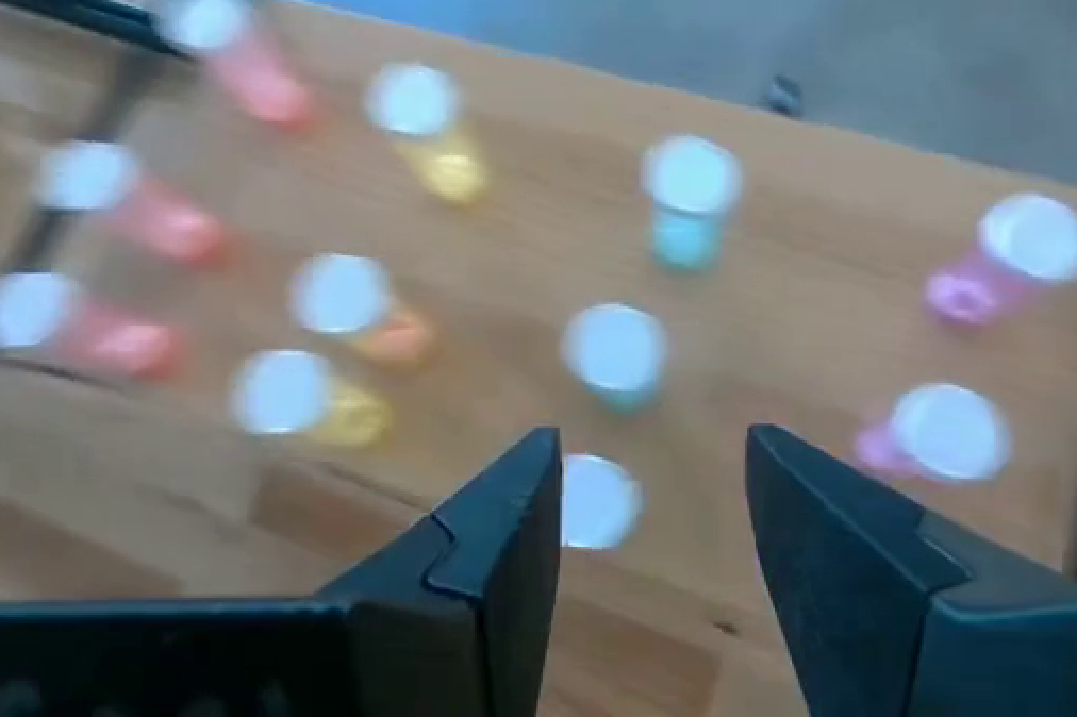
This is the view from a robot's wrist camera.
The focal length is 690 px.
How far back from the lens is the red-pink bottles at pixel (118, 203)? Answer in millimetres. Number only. 238
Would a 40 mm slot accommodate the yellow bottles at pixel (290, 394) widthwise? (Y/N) Y
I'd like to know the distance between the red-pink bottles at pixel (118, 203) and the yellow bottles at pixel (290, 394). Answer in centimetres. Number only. 10.1
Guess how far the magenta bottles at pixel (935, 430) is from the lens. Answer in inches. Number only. 7.7
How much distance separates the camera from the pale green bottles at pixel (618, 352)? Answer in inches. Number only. 8.2
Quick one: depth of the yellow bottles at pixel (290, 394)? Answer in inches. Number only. 8.4
